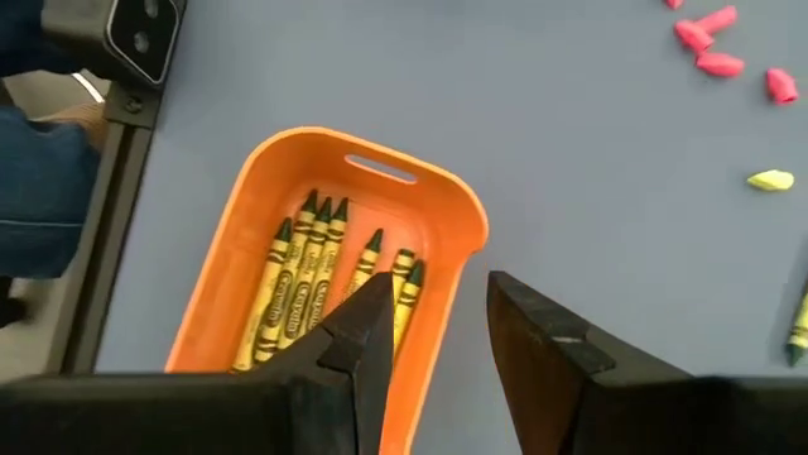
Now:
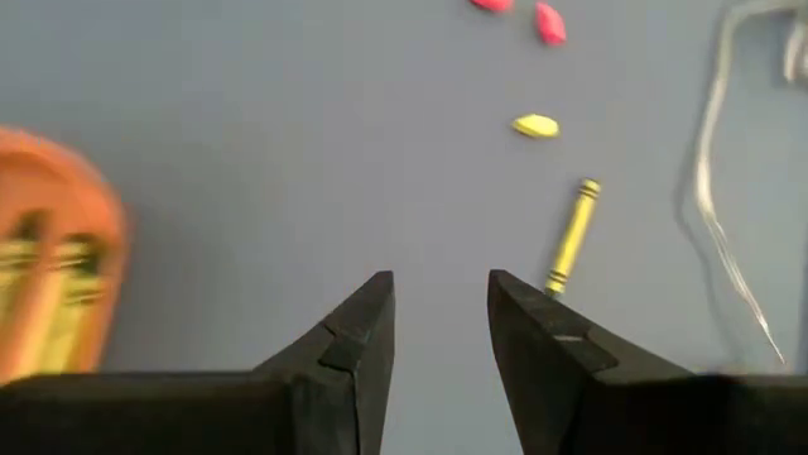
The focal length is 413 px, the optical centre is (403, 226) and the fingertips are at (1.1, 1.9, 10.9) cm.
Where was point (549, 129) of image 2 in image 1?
[786, 183]
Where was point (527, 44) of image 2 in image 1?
[756, 105]
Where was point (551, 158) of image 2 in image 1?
[787, 212]
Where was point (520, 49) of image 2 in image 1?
[750, 110]
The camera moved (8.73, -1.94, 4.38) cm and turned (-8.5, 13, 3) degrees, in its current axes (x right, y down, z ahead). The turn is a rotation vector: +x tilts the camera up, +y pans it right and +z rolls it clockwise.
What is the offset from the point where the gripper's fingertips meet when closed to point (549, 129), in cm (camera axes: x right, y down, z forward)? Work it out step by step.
In image 1: (786, 183)
Lens distortion: small
Without the rotation = (786, 183) rotated by (8.5, -13, -3) degrees = (644, 116)
Disparity in x = 644 - 549 = 95 px
Pixels from centre = 644 - 403 = 241 px
Depth = (focal length · move right - pixels from centre · move ahead) / disparity = (413 · 8.73 - 241 · 4.38) / 95 = (3605.49 - 1055.58) / 95 = 2549.91 / 95 = 26.8 cm
Right of the camera = (x - centre x) · depth / focal length = (549 - 403) · 26.8 / 413 = 9.5 cm
Down from the camera = (y - centre y) · depth / focal length = (129 - 226) · 26.8 / 413 = -6.3 cm
Offset = (right, down, depth) - fingertips = (9.5, -6.3, 26.8) - (1.1, 1.9, 10.9) = (8.4, -8.2, 15.9) cm
Is that point where the fingertips would close? no
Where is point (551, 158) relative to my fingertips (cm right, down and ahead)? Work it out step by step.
In image 1: (787, 212)
Lens distortion: small
Without the rotation = (787, 212) rotated by (8.5, -13, -3) degrees = (643, 142)
Disparity in x = 643 - 551 = 92 px
Pixels from centre = 643 - 403 = 240 px
Depth = (focal length · move right - pixels from centre · move ahead) / disparity = (413 · 8.73 - 240 · 4.38) / 92 = (3605.49 - 1051.2) / 92 = 2554.29 / 92 = 27.8 cm
Right of the camera = (x - centre x) · depth / focal length = (551 - 403) · 27.8 / 413 = 10.0 cm
Down from the camera = (y - centre y) · depth / focal length = (158 - 226) · 27.8 / 413 = -4.6 cm
Offset = (right, down, depth) - fingertips = (10.0, -4.6, 27.8) - (1.1, 1.9, 10.9) = (8.9, -6.5, 16.9) cm
Is that point where the fingertips would close? no
